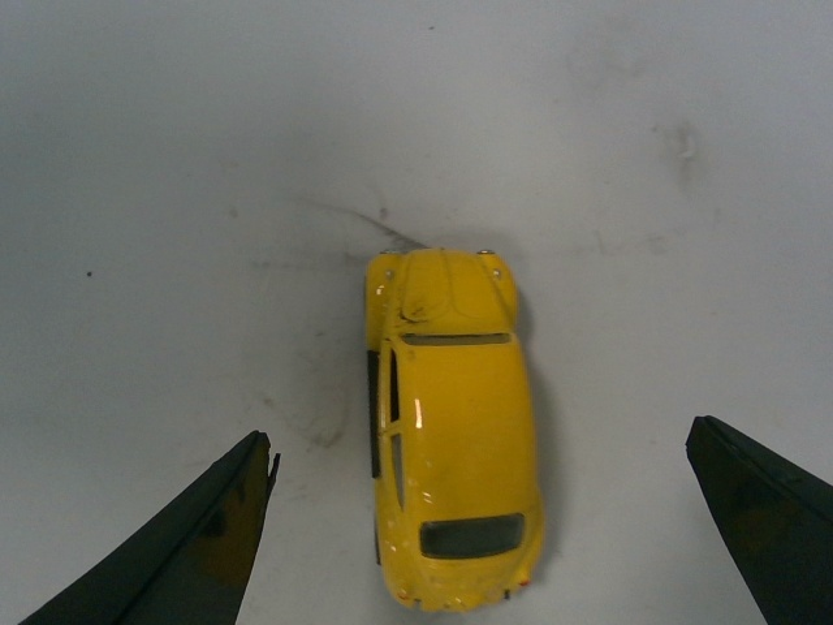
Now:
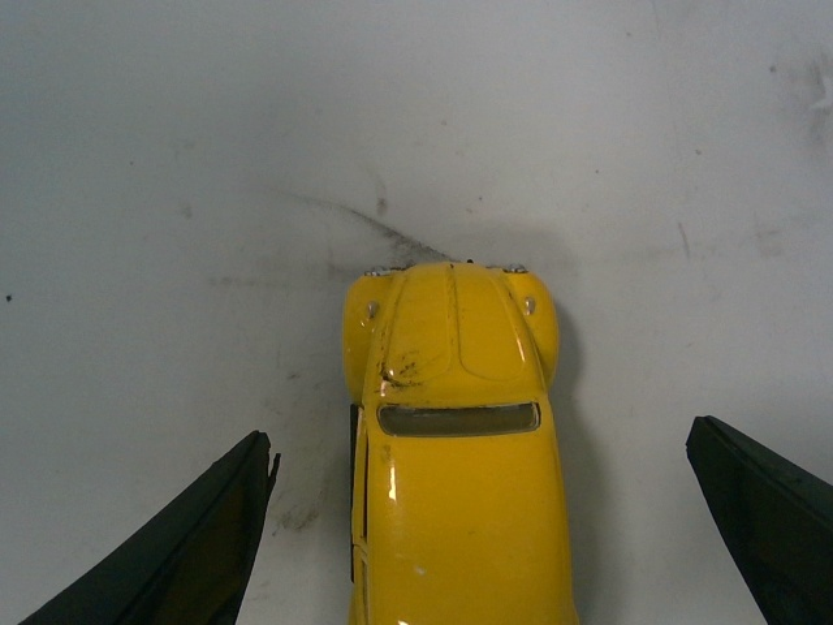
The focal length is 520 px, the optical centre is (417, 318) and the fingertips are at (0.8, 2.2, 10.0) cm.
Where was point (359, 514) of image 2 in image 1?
[388, 406]
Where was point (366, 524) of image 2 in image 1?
[397, 408]
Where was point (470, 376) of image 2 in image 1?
[461, 316]
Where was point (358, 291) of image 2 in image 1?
[377, 263]
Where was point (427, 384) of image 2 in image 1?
[432, 321]
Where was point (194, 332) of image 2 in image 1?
[241, 302]
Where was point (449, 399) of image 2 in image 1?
[448, 330]
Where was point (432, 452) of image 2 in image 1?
[440, 359]
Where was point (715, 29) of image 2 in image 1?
[615, 100]
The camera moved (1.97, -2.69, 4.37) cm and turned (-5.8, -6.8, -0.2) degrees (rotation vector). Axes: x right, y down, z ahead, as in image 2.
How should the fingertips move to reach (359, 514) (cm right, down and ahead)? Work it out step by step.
Same point in image 1: (388, 406)
Lens distortion: small
Corrected for the turn = (388, 406) rotated by (5.8, 6.8, 0.2) degrees = (450, 353)
Shift in y = 353 − 514 = -161 px
Pixels from centre = 353 − 318 = 35 px
Depth = (focal length × move down − pixels from centre × move ahead) / shift = (520 × (-2.69) − 35 × 4.37) / (-161) = (-1398.8 − 152.95) / (-161) = -1551.75 / (-161) = 9.6 cm
Right of the camera = (x − centre x) × depth / focal length = (359 − 417) × 9.6 / 520 = -1.1 cm
Down from the camera = (y − centre y) × depth / focal length = (514 − 318) × 9.6 / 520 = 3.6 cm
Offset = (right, down, depth) − fingertips = (-1.1, 3.6, 9.6) − (0.8, 2.2, 10.0) = (-1.9, 1.4, -0.4) cm
Between the fingers? maybe
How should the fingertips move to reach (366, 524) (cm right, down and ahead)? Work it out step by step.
Same point in image 1: (397, 408)
Lens distortion: small
Corrected for the turn = (397, 408) rotated by (5.8, 6.8, 0.2) degrees = (459, 355)
Shift in y = 355 − 524 = -169 px
Pixels from centre = 355 − 318 = 37 px
Depth = (focal length × move down − pixels from centre × move ahead) / shift = (520 × (-2.69) − 37 × 4.37) / (-169) = (-1398.8 − 161.69) / (-169) = -1560.49 / (-169) = 9.2 cm
Right of the camera = (x − centre x) × depth / focal length = (366 − 417) × 9.2 / 520 = -0.9 cm
Down from the camera = (y − centre y) × depth / focal length = (524 − 318) × 9.2 / 520 = 3.6 cm
Offset = (right, down, depth) − fingertips = (-0.9, 3.6, 9.2) − (0.8, 2.2, 10.0) = (-1.7, 1.4, -0.8) cm
Between the fingers? yes
